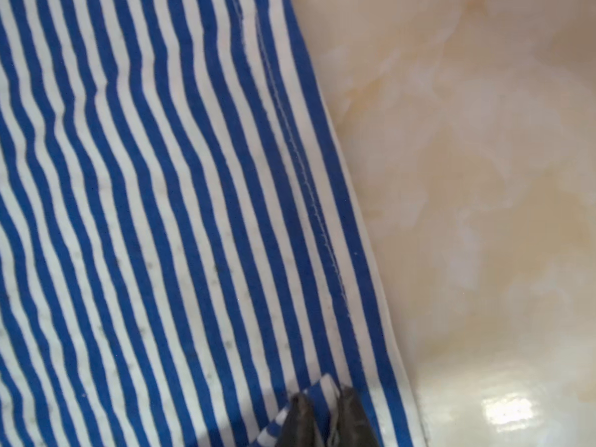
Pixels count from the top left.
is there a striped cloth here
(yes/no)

Yes

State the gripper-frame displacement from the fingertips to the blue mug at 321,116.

Not in view

